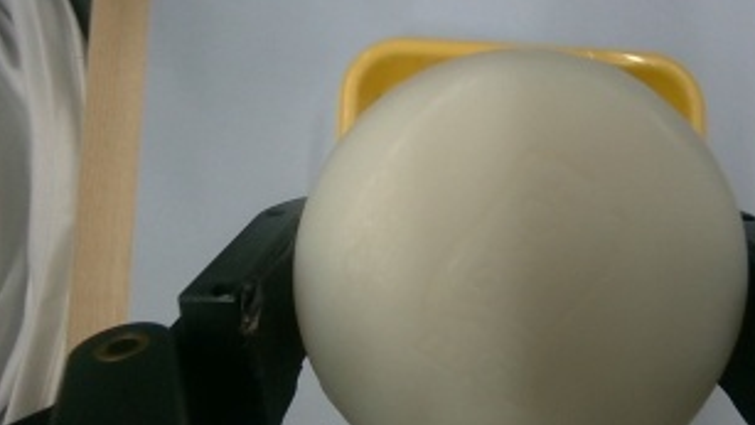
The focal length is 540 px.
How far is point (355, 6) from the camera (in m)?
0.224
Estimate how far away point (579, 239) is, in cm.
6.1
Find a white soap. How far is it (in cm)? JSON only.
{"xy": [522, 266], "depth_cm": 6.1}
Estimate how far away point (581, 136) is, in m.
0.062
